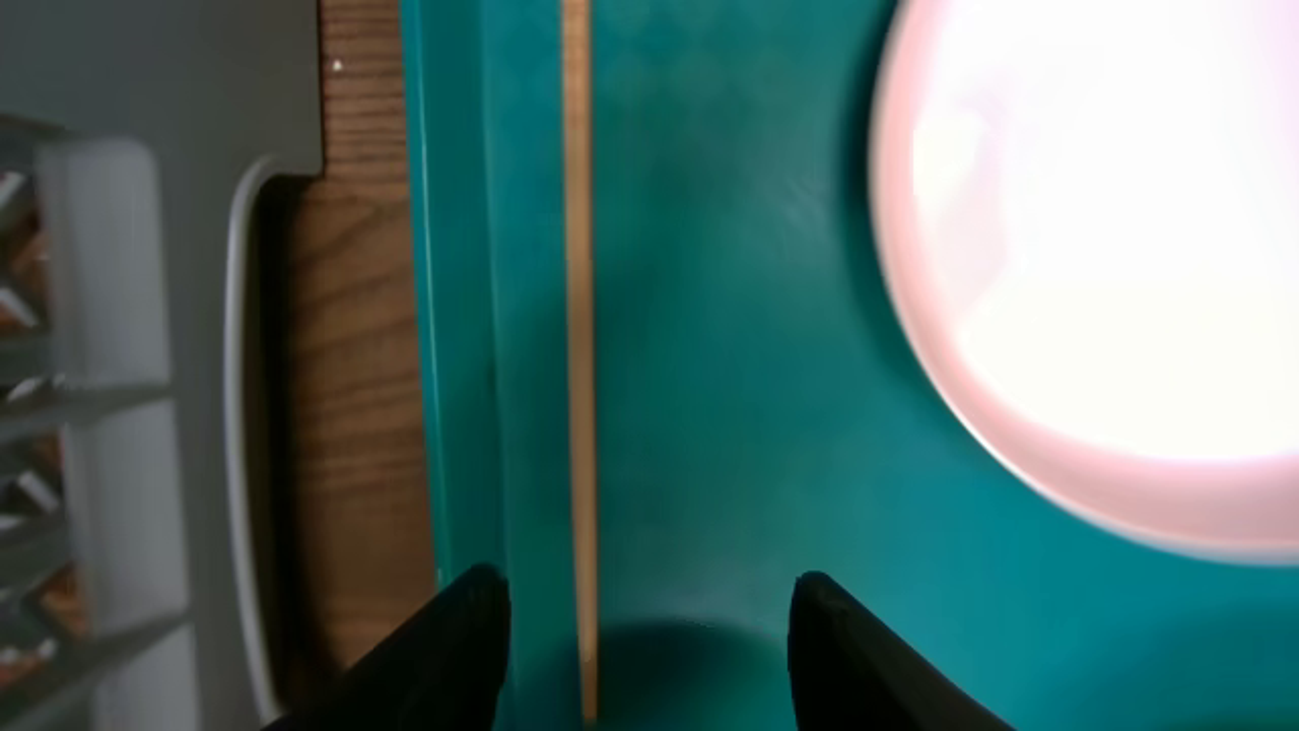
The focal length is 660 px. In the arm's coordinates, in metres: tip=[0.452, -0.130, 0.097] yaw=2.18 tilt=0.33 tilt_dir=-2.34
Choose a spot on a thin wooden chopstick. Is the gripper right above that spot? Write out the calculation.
Thin wooden chopstick: at (583, 468)
Spot straight below the gripper: (670, 441)
Error right in the picture: about -0.025 m
Error up in the picture: about -0.008 m
Picture right, in the arm's axes = (cos(yaw), sin(yaw)) = (cos(2.18), sin(2.18)) = (-0.572, 0.820)
Picture up, in the arm's axes = (-sin(yaw), cos(yaw)) = (-0.820, -0.572)
Move = error right * picture right + error up * picture up = -0.025 * (-0.572, 0.820) + (-0.008) * (-0.820, -0.572) = (0.021, -0.016) m
Goal = tip + move = (0.452, -0.130) + (0.021, -0.016) = (0.473, -0.146) m
Distance to move = sqrt(0.021^2 + (-0.016)^2) = 0.026 m
Lined up (within 0.02 m)? 0.026 >= 0.02, so no
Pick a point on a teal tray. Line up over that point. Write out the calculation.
Teal tray: at (792, 459)
Spot straight below the gripper: (670, 441)
Error right in the picture: about 0.034 m
Error up in the picture: about -0.004 m
Picture right, in the arm's axes = (cos(yaw), sin(yaw)) = (cos(2.18), sin(2.18)) = (-0.572, 0.820)
Picture up, in the arm's axes = (-sin(yaw), cos(yaw)) = (-0.820, -0.572)
Move = error right * picture right + error up * picture up = 0.034 * (-0.572, 0.820) + (-0.004) * (-0.820, -0.572) = (-0.016, 0.030) m
Goal = tip + move = (0.452, -0.130) + (-0.016, 0.030) = (0.436, -0.100) m
Distance to move = sqrt((-0.016)^2 + 0.030^2) = 0.034 m
Lined up before the move (within 0.02 m)? 0.034 >= 0.02, so no
